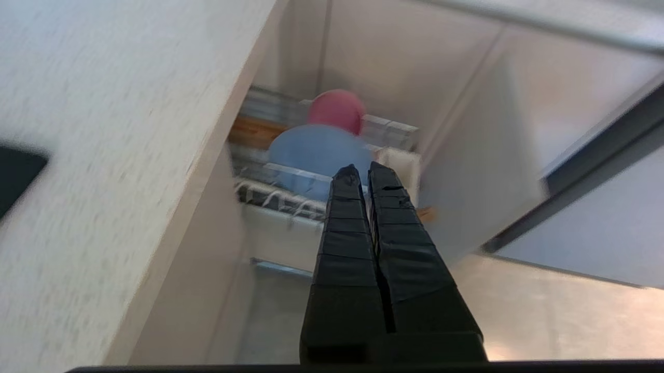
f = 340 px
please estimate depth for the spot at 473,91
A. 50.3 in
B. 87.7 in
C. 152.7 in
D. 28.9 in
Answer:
D. 28.9 in
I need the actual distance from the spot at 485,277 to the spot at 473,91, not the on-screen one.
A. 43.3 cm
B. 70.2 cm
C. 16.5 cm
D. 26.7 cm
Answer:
B. 70.2 cm
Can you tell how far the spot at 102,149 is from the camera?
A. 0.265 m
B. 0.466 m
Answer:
A. 0.265 m
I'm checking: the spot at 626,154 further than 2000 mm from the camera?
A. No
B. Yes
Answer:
A. No
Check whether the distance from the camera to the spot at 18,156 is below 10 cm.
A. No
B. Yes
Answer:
A. No
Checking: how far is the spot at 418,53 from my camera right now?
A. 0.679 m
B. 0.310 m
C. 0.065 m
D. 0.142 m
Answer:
A. 0.679 m
